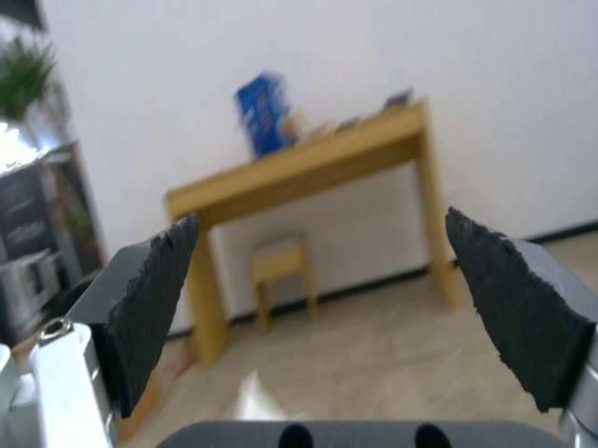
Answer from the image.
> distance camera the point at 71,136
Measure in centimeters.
That's 210.3 centimeters.
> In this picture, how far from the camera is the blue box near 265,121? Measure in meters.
Looks like 1.504 meters.
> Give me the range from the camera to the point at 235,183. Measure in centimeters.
The depth is 153.7 centimeters.
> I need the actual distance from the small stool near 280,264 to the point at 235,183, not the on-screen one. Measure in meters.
0.485 meters or so.
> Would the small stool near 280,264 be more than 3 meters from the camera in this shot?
Nope.
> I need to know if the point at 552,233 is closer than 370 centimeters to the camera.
Yep.
